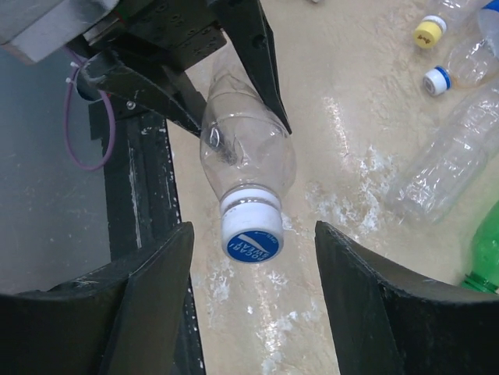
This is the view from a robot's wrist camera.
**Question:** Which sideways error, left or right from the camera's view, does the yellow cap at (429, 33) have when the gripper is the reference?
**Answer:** Right.

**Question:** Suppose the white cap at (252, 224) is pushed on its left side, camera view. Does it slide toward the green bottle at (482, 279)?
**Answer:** Yes.

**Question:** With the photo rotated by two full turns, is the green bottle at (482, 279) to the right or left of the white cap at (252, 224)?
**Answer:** Right.

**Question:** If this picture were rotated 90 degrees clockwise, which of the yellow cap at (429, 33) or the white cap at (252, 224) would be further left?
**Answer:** The white cap.

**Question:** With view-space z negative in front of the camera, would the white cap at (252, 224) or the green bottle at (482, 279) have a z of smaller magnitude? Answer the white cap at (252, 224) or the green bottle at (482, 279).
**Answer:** The white cap.

